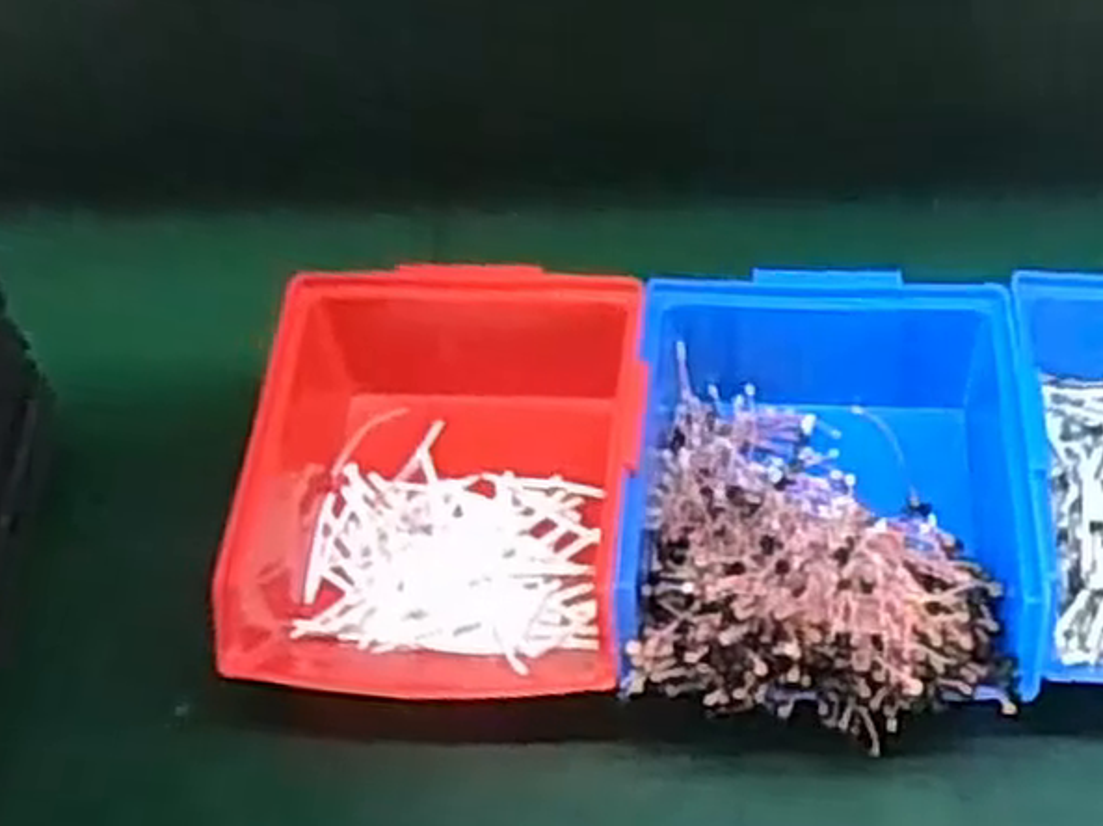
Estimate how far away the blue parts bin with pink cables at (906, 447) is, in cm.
43.5
